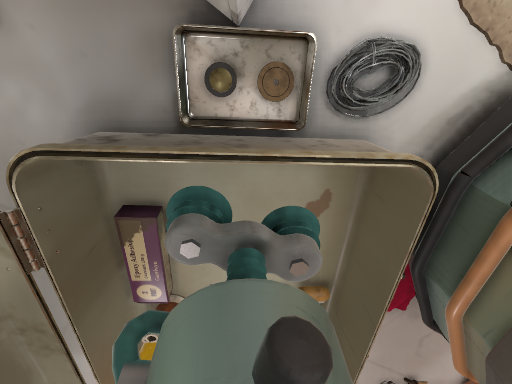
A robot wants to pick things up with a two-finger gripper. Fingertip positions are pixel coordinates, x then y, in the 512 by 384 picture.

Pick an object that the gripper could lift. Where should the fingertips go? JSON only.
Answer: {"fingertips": [[199, 81], [242, 78]]}

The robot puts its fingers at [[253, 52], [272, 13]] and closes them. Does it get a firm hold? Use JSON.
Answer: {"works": true}

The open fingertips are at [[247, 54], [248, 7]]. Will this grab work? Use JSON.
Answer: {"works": true}

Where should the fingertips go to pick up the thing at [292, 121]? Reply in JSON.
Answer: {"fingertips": [[221, 8], [224, 84]]}

